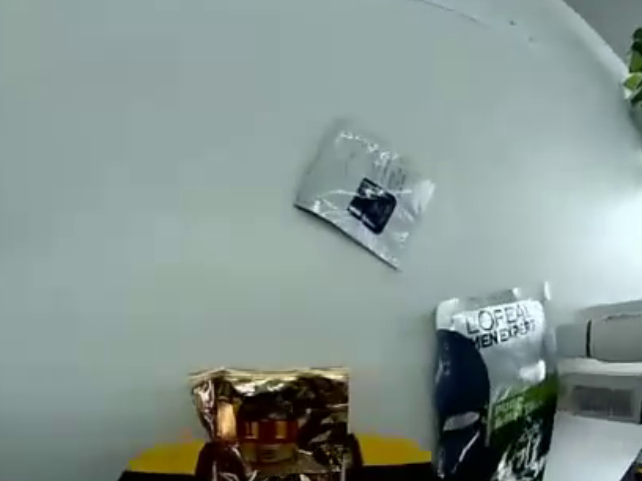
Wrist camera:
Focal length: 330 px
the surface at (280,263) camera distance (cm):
14.6
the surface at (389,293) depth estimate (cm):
15.8
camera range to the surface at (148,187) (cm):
13.8
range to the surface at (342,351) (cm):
14.4
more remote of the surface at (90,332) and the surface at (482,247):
surface at (482,247)
